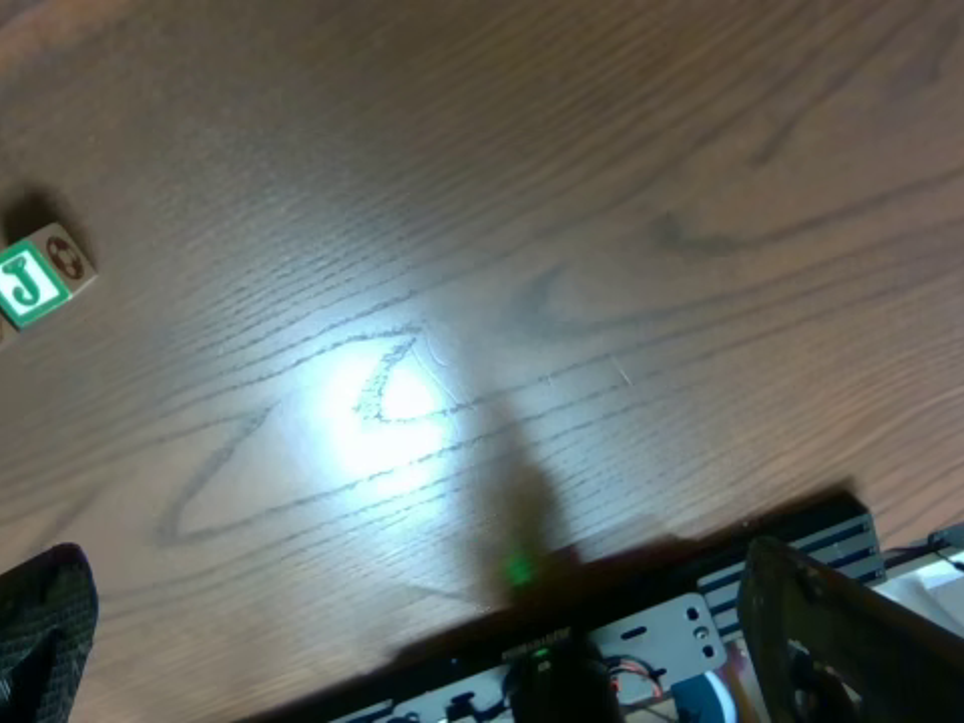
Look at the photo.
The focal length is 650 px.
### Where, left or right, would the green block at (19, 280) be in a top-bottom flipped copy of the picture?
Left.

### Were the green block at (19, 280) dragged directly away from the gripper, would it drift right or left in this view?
Left.

